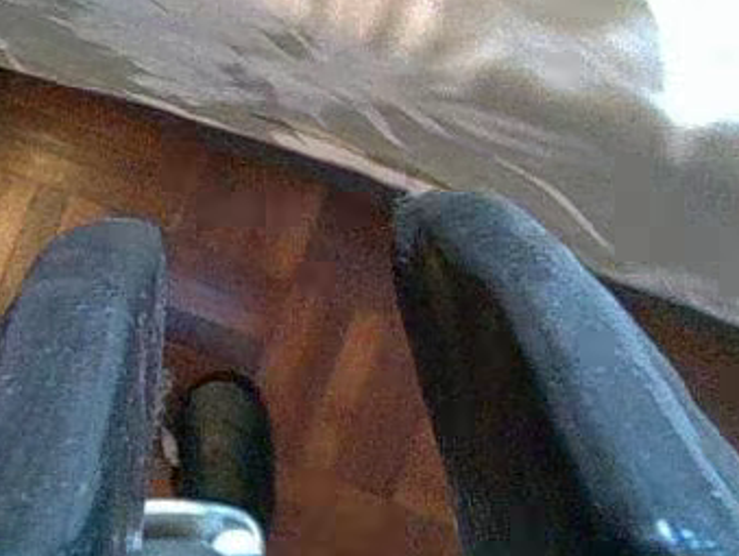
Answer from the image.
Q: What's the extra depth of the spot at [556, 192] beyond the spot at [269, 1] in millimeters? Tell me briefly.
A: Close to 84 mm.
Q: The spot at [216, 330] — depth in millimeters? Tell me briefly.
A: Maybe 669 mm.
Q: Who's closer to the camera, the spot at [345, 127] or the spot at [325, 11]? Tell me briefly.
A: The spot at [325, 11] is nearer the lens.
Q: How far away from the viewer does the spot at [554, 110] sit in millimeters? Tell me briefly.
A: It's 257 mm away.
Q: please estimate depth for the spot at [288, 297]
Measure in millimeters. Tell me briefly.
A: Roughly 674 mm from the viewpoint.
